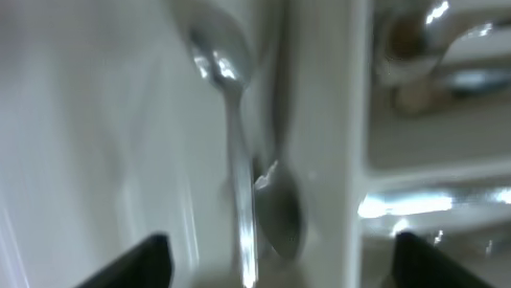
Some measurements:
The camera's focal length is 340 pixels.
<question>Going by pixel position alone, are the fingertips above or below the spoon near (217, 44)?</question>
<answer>In the image, the fingertips are below the spoon near (217, 44).</answer>
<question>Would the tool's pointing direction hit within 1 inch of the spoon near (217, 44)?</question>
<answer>No</answer>
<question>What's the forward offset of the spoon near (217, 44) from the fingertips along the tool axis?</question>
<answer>Around 3.2 inches to go.</answer>
